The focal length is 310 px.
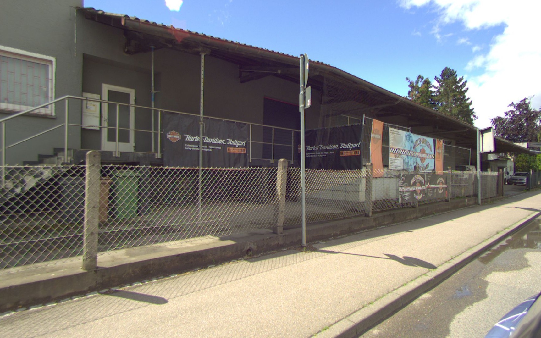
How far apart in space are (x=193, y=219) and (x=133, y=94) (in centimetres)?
464

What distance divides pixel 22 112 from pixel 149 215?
3.64 meters

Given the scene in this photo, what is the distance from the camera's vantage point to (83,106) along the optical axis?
8.17m

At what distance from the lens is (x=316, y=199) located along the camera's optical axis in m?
10.7

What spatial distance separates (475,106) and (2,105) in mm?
74462

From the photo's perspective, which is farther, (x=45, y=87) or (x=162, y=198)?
(x=162, y=198)

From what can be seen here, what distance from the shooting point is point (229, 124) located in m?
9.07

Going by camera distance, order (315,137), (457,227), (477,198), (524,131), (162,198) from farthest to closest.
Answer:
1. (524,131)
2. (477,198)
3. (315,137)
4. (162,198)
5. (457,227)

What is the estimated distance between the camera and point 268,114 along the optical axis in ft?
42.6

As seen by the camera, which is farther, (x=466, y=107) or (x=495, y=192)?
(x=466, y=107)

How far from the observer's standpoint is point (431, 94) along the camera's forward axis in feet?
212

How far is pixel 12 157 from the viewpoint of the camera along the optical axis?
6.81 meters

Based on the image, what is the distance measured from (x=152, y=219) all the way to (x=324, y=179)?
5.81 metres

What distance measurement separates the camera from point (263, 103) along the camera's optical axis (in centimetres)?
1237

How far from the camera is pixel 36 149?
7.13 meters

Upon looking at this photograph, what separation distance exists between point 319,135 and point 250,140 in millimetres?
2340

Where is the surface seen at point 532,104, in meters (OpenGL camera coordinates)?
(53.81, 12.81, -67.23)

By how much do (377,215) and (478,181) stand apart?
979 cm

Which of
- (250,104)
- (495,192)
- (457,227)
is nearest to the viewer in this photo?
(457,227)

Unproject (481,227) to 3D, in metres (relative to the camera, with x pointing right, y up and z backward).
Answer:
(5.43, -1.46, -8.33)

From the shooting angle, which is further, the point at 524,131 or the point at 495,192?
the point at 524,131

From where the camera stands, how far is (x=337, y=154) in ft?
33.1

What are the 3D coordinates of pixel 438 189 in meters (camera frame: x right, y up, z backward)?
(5.61, -0.66, -10.76)
